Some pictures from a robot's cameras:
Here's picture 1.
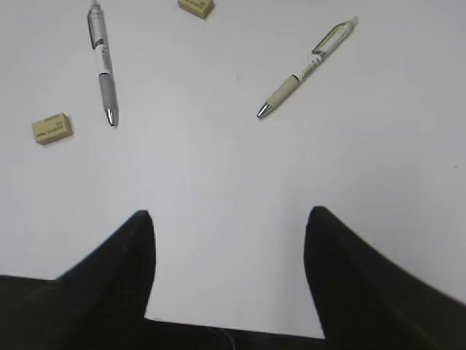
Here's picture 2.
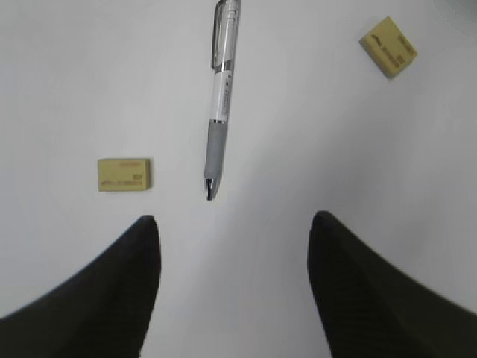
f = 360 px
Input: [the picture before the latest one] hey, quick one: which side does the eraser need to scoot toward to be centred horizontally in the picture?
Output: Right.
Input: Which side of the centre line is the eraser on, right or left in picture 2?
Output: Right.
